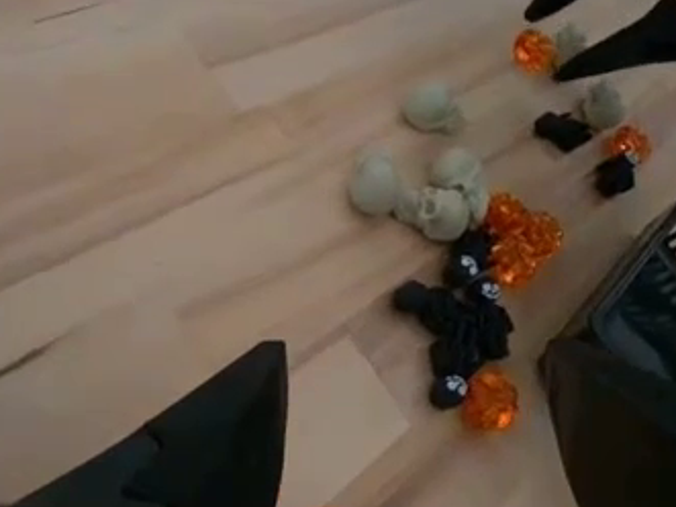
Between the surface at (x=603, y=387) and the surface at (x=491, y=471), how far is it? 18.6 cm
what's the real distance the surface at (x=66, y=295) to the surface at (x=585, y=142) 27.4 cm
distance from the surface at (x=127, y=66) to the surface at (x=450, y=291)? 15.6 cm
